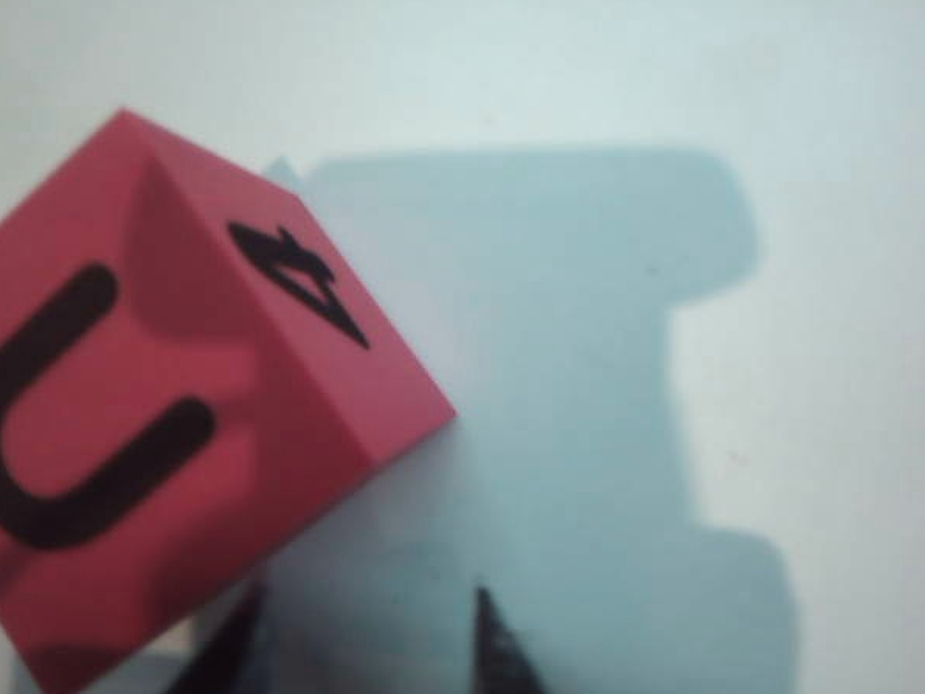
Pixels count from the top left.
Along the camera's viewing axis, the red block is 8.1 centimetres out.
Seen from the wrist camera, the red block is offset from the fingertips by 2.1 centimetres to the left.
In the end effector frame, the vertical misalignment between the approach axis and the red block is 3.5 centimetres up.
